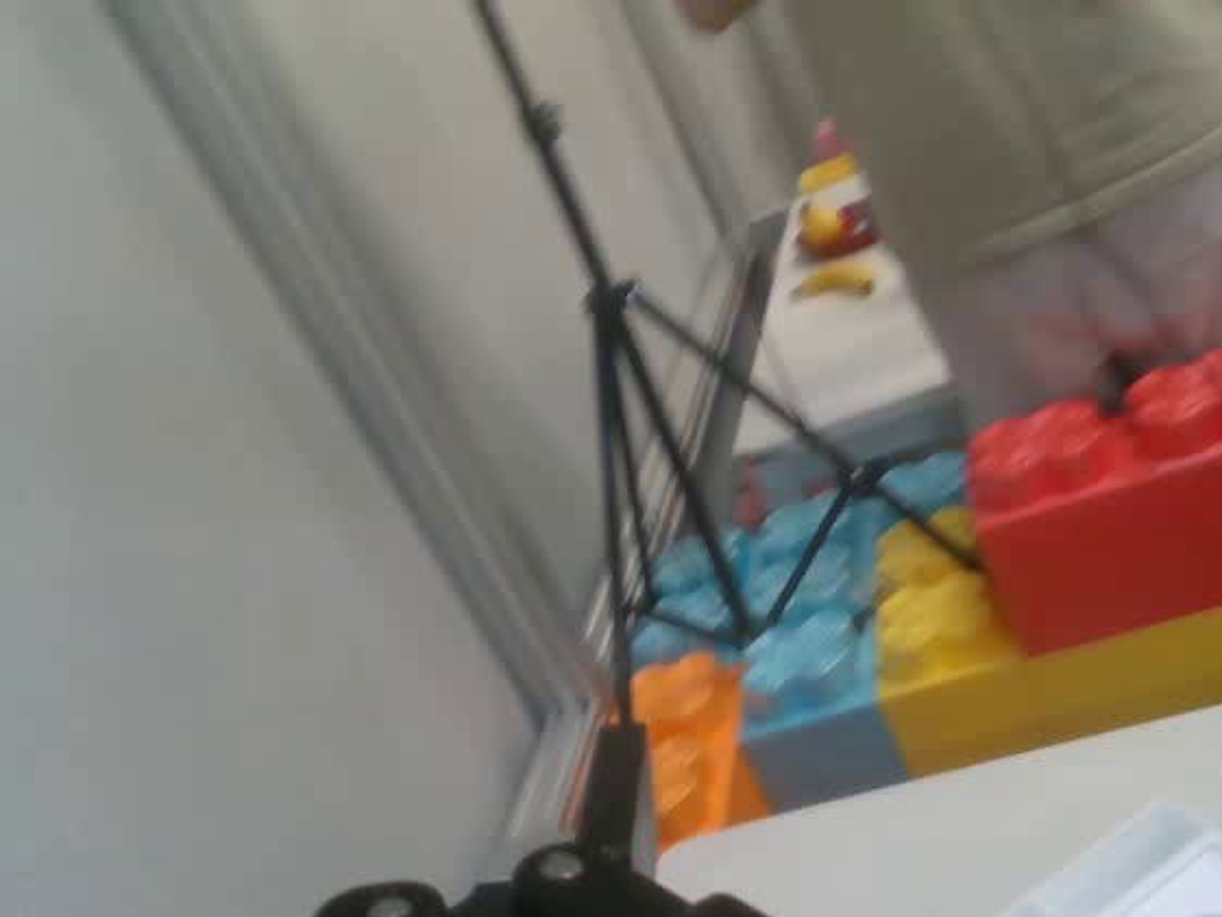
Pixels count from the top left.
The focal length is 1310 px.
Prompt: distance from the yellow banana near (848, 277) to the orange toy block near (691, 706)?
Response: approx. 38.5 inches

